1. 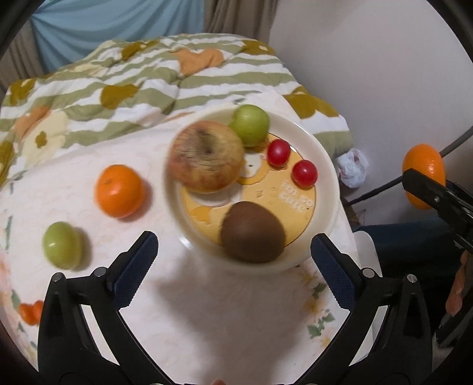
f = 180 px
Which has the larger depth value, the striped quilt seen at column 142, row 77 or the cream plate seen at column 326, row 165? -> Of the striped quilt seen at column 142, row 77 and the cream plate seen at column 326, row 165, the more remote from the camera is the striped quilt.
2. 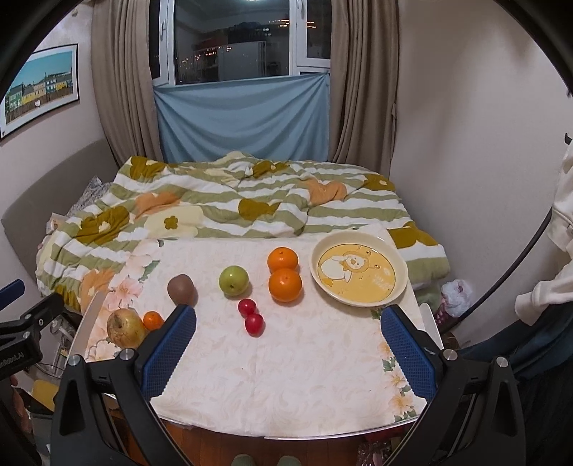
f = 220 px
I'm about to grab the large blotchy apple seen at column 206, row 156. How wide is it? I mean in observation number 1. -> The true width of the large blotchy apple seen at column 206, row 156 is 69 mm.
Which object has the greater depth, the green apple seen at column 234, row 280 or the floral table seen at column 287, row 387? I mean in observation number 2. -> Of the two, the green apple seen at column 234, row 280 and the floral table seen at column 287, row 387, the farther is the green apple.
